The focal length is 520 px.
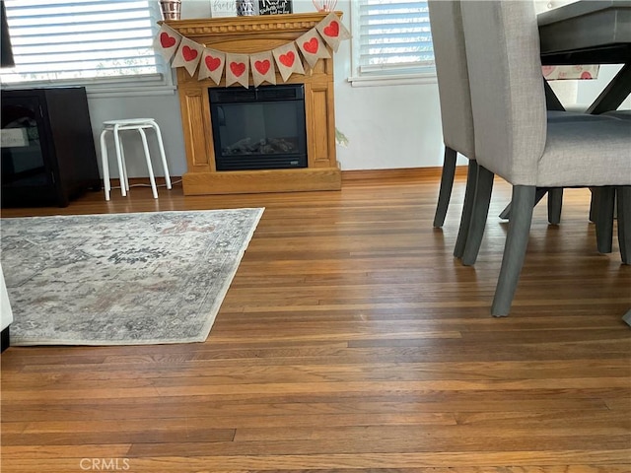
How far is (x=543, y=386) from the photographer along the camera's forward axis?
122 centimetres

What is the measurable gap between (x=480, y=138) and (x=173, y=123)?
2.52 m

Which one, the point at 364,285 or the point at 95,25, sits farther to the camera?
the point at 95,25

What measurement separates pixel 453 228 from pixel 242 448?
1.65m

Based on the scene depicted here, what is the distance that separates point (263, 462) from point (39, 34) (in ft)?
11.8

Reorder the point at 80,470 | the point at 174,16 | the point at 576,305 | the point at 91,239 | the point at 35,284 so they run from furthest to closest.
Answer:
the point at 174,16 > the point at 91,239 > the point at 35,284 > the point at 576,305 > the point at 80,470

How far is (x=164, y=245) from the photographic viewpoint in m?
2.34

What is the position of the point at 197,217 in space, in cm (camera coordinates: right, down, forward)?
(-63, -10, 281)

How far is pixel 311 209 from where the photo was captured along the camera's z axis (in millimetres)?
2896

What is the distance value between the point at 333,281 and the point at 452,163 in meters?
0.85

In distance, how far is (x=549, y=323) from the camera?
4.96ft

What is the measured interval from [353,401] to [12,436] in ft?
2.47

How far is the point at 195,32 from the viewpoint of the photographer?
3.11m

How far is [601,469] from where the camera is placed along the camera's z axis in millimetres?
966

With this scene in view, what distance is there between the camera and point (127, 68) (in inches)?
142

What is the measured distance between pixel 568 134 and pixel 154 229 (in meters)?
1.93

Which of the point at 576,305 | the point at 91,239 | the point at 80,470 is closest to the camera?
the point at 80,470

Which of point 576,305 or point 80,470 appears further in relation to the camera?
point 576,305

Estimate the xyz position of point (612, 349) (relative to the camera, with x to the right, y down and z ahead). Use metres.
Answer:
(0.78, 0.29, 1.36)

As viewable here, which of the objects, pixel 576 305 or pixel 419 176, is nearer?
pixel 576 305

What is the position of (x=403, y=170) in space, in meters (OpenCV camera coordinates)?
(0.62, -0.46, 3.67)

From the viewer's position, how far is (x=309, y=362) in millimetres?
1364

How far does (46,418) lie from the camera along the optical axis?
119cm
